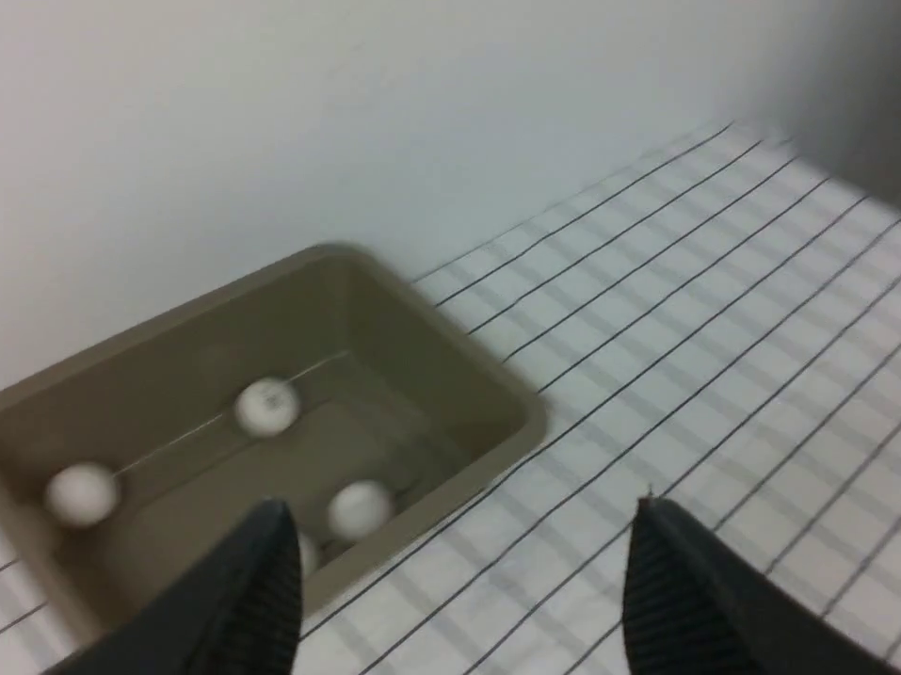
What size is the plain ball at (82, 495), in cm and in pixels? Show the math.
Real span ~ 4.1 cm
Opposite edges: (70, 466), (94, 524)
Span in pixels = sqrt((94 - 70)**2 + (524 - 466)**2) = 63 px
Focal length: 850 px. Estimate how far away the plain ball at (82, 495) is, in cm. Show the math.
Depth = focal length * real span / span in pixels = 850 * 4.1 / 63 = 55.3 cm
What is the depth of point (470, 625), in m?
0.524
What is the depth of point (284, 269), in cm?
59.8
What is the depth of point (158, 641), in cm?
7.9
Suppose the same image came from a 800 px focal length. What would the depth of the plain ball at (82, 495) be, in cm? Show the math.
Depth = focal length * real span / span in pixels = 800 * 4.1 / 63 = 52.1 cm
